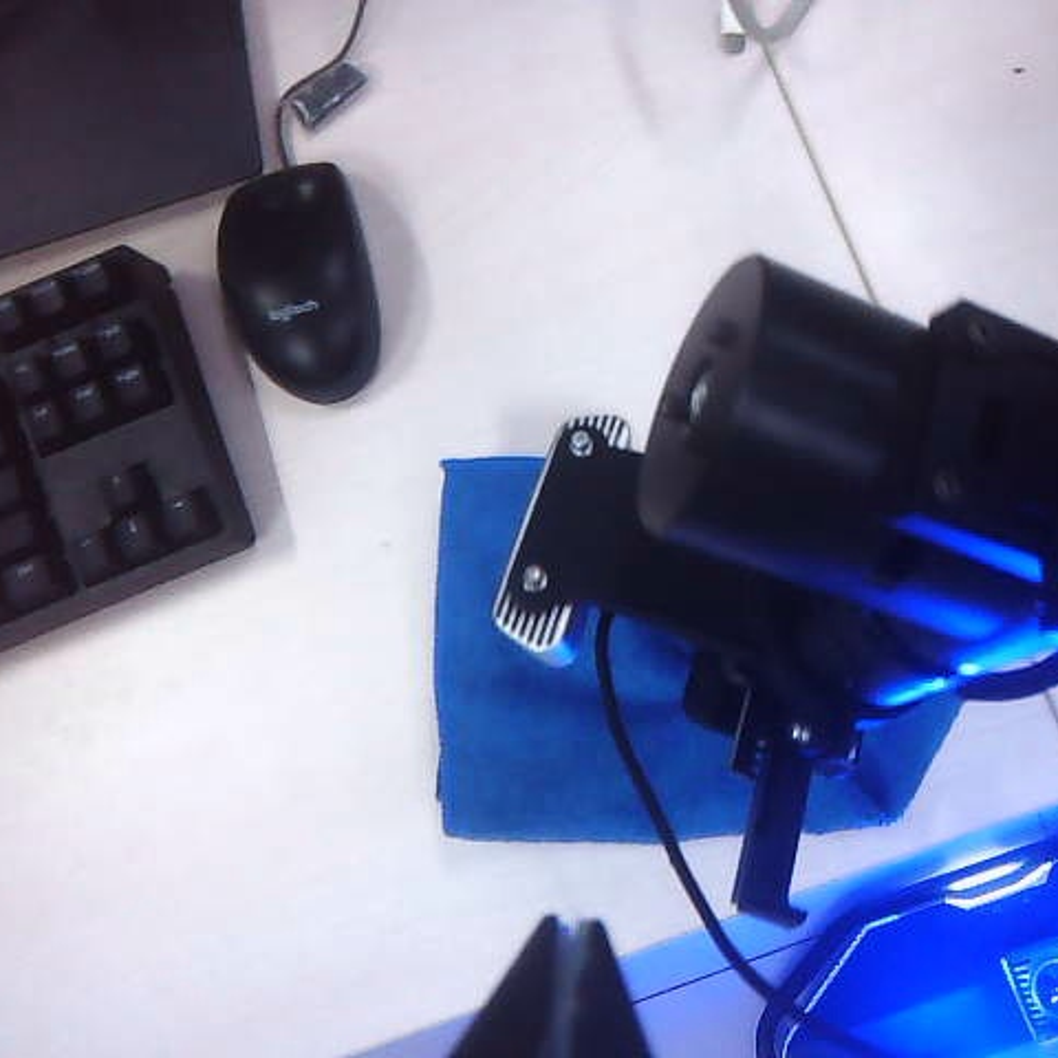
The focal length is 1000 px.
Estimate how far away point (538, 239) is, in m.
0.444
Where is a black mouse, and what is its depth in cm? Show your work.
Location: (300, 274)
Opposite edges: (270, 175), (327, 404)
Span in pixels = sqrt((327 - 270)^2 + (404 - 175)^2) = 236 px
Real span ≈ 10.3 cm
Depth = focal length * real span / span in pixels = 1000 * 10.3 / 236 = 43.6 cm
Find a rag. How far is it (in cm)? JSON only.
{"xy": [519, 730], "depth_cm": 38.6}
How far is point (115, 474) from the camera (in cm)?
40.2
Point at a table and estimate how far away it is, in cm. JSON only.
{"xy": [210, 774], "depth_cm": 40.6}
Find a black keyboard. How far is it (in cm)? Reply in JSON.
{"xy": [54, 439], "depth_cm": 40.6}
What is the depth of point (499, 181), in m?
0.452
